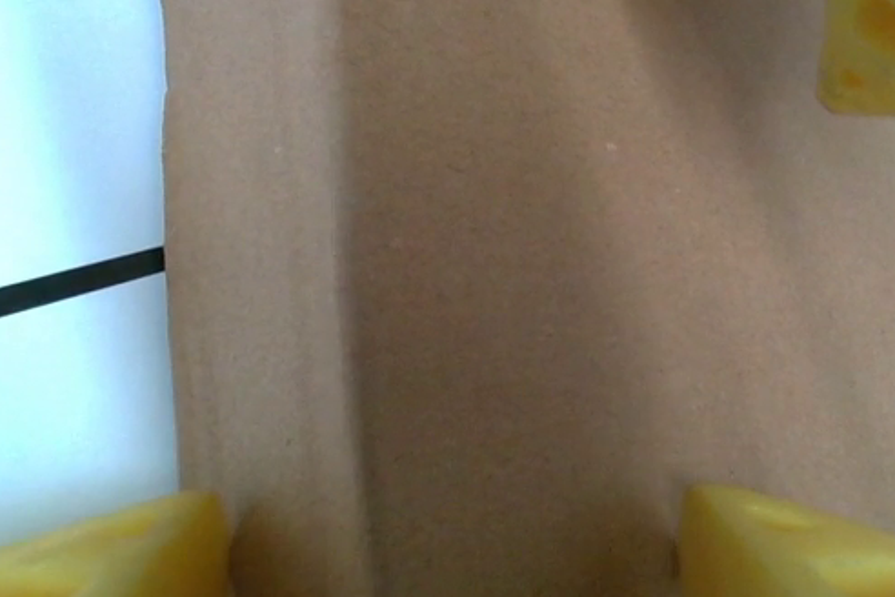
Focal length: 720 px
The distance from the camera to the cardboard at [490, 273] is 9.0 centimetres.
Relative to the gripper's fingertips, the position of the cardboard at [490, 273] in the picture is higher.
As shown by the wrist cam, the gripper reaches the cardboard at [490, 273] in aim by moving up.
